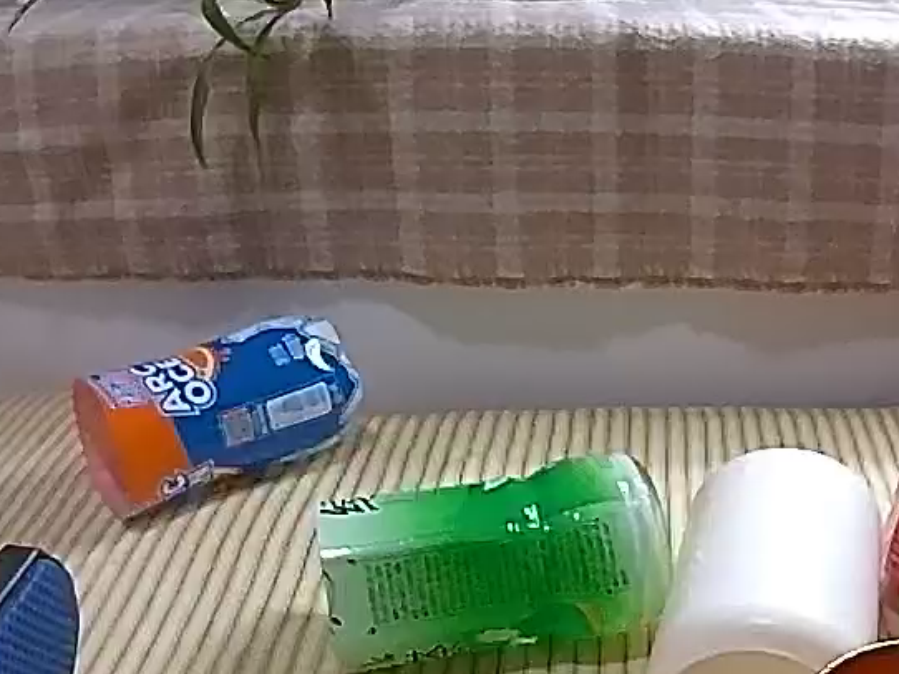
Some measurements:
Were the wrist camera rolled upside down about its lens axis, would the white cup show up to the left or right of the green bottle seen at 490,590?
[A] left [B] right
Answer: A
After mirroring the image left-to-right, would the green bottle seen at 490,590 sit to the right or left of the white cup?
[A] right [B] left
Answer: A
